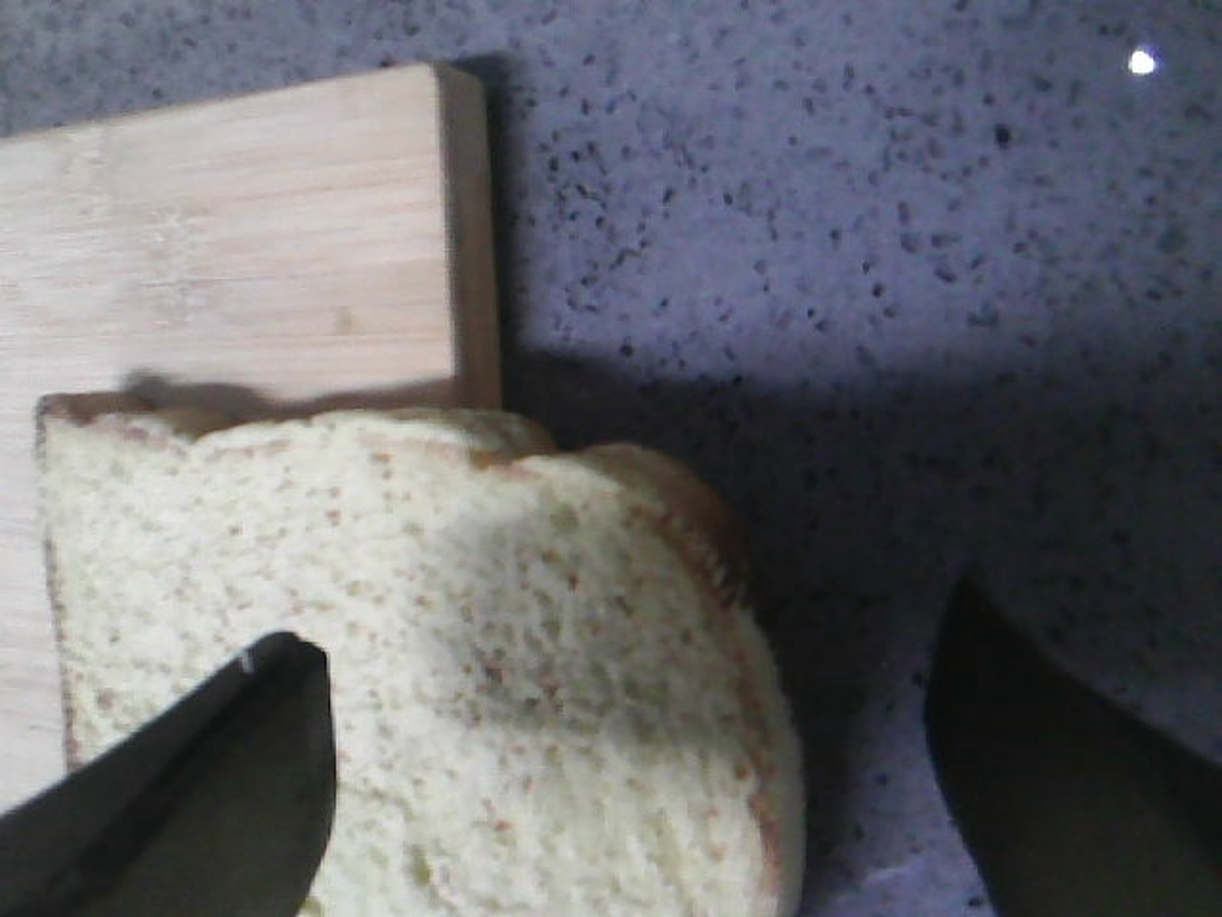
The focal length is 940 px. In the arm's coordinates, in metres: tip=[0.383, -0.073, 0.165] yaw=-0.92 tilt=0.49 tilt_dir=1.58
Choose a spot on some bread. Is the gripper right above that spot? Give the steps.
Bread: pixel (566, 740)
Spot straight below the gripper: (690, 643)
Error right in the picture ≈ -0.021 m
Error up in the picture ≈ -0.017 m
Picture right, in the arm's axes = (cos(yaw), sin(yaw)) = (cos(-0.92), sin(-0.92)) = (0.606, -0.796)
Picture up, in the arm's axes = (-sin(yaw), cos(yaw)) = (0.796, 0.606)
Move = error right × picture right + error up × picture up = -0.021 × (0.606, -0.796) + (-0.017) × (0.796, 0.606) = (-0.026, 0.006) m
New position = tip + move = (0.383, -0.073) + (-0.026, 0.006) = (0.357, -0.067) m
Distance to move = √((-0.026)² + 0.006²) = 0.027 m
Lined up (within 0.02 m)? 0.027 ≥ 0.02, so no
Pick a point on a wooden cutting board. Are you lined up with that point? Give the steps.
Wooden cutting board: pixel (264, 253)
Spot straight below the gripper: (690, 643)
Error right in the picture ≈ -0.086 m
Error up in the picture ≈ 0.063 m
Picture right, in the arm's axes = (cos(yaw), sin(yaw)) = (cos(-0.92), sin(-0.92)) = (0.606, -0.796)
Picture up, in the arm's axes = (-sin(yaw), cos(yaw)) = (0.796, 0.606)
Move = error right × picture right + error up × picture up = -0.086 × (0.606, -0.796) + 0.063 × (0.796, 0.606) = (-0.002, 0.107) m
New position = tip + move = (0.383, -0.073) + (-0.002, 0.107) = (0.381, 0.034) m
Distance to move = √((-0.002)² + 0.107²) = 0.107 m
Lined up (within 0.02 m)? 0.107 ≥ 0.02, so no
